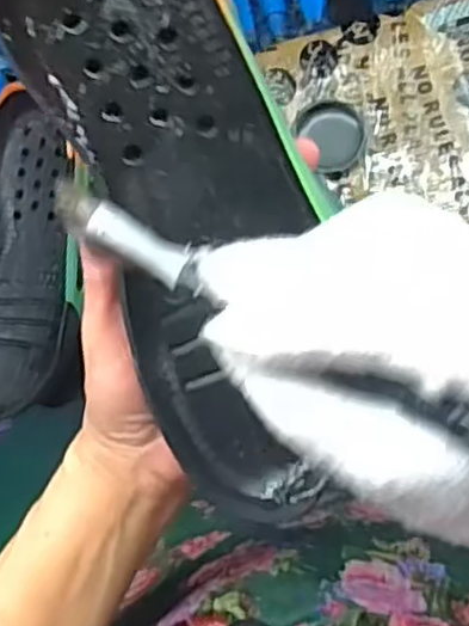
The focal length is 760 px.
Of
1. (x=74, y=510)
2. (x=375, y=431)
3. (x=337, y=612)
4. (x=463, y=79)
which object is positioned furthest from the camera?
(x=463, y=79)

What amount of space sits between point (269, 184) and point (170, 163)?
39 mm

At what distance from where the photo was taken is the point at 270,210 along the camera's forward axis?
0.968 feet

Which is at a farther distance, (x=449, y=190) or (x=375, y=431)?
(x=449, y=190)

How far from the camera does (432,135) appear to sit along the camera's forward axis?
610 millimetres

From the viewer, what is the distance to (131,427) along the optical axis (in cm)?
33.2

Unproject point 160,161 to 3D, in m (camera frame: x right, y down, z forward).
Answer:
(-0.028, -0.058, 0.286)

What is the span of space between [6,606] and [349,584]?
0.16 meters

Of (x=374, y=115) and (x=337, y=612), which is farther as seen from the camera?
(x=374, y=115)

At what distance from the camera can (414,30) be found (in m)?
0.61

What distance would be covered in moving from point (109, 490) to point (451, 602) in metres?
0.19

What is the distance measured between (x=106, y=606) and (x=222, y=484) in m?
0.08

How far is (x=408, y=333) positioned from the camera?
219mm

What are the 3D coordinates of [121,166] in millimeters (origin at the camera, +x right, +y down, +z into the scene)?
(-43, -56, 286)

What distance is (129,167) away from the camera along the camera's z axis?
0.29 metres

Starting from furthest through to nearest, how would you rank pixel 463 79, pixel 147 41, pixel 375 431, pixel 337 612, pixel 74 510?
pixel 463 79
pixel 337 612
pixel 74 510
pixel 147 41
pixel 375 431

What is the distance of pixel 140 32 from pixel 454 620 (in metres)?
0.32

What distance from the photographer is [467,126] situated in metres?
0.61

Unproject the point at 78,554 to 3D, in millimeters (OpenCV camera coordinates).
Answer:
(-68, 104, 347)

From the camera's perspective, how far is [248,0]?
680mm

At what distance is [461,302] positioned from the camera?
22.1 cm

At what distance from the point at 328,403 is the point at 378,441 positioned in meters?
0.02

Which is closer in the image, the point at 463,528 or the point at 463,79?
the point at 463,528
